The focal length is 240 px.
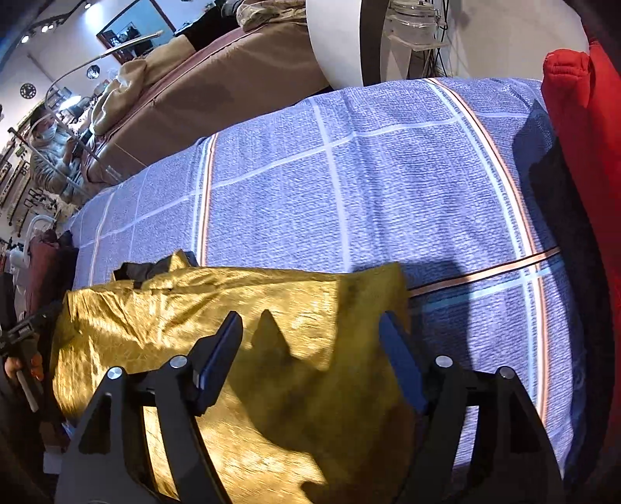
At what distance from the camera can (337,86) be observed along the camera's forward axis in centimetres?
67.5

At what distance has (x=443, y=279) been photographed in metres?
0.162

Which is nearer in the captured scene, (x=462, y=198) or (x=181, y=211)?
(x=462, y=198)

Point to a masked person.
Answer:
(51, 147)

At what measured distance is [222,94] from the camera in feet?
2.640

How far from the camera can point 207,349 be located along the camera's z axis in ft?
0.265

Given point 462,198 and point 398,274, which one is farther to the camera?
point 462,198

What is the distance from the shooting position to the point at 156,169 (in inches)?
13.32

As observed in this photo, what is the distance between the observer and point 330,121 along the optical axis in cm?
24.4

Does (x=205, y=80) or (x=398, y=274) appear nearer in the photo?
(x=398, y=274)

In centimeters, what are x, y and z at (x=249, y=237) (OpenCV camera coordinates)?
(-5.9, -1.3, 22.7)

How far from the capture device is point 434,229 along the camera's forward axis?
0.176 meters

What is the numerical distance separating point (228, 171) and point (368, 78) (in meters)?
0.518

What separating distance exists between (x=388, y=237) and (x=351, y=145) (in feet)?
0.347

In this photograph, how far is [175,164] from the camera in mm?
320

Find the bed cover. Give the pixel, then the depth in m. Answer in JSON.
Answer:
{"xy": [388, 174], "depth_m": 0.203}

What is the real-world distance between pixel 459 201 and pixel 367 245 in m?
0.094

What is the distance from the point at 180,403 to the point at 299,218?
0.182m

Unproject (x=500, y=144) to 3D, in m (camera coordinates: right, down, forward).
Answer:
(0.200, -0.113, 0.173)
